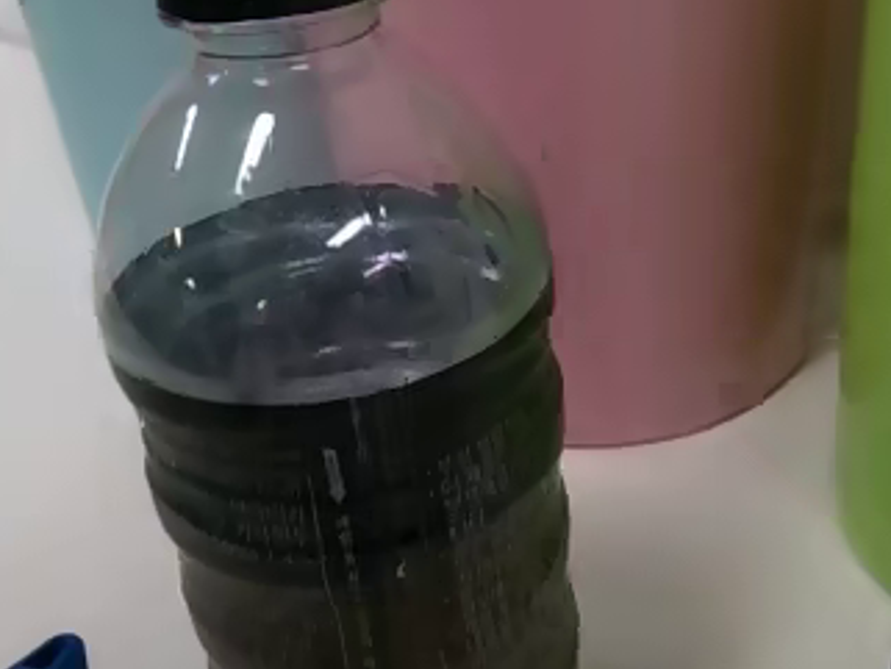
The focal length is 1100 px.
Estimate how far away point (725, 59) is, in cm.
26.1
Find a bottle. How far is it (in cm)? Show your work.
Position in the image: (331, 342)
Endpoints: (142, 417), (551, 290)
Size in pixels = √((551 − 142)² + (417 − 290)²) = 428 px
Real size ≈ 6.0 cm
Depth = focal length × real size ÷ size in pixels = 1100 × 6.0 ÷ 428 = 15.4 cm
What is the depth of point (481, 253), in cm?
15.0
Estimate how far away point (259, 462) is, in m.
0.147
